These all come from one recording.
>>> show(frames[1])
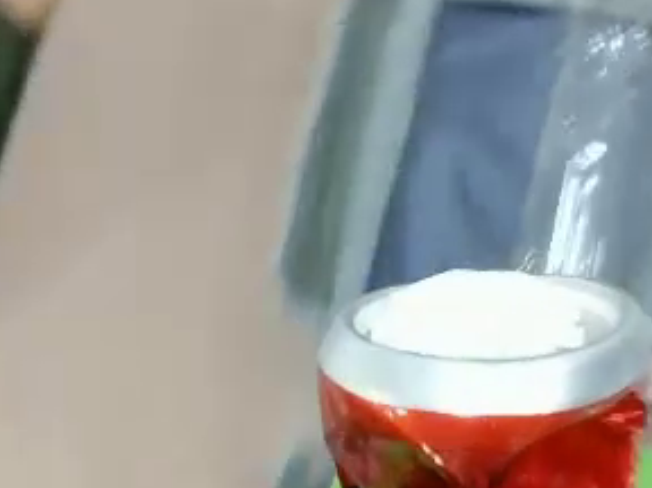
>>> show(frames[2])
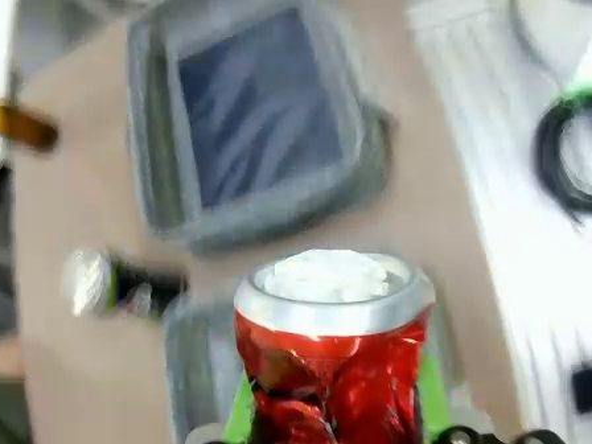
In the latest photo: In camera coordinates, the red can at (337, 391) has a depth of 4.2 in.
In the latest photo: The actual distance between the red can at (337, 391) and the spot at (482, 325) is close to 12.7 in.
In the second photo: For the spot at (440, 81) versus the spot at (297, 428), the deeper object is the spot at (440, 81).
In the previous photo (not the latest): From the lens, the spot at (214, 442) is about 20.6 in away.
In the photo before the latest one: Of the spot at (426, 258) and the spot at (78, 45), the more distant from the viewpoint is the spot at (78, 45).
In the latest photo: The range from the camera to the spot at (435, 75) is 23.6 in.
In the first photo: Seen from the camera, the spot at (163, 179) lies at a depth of 23.6 in.
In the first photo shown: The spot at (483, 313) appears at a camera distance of 4.9 in.
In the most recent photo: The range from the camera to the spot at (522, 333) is 19.6 in.
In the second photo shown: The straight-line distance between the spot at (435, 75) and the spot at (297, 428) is 22.7 in.
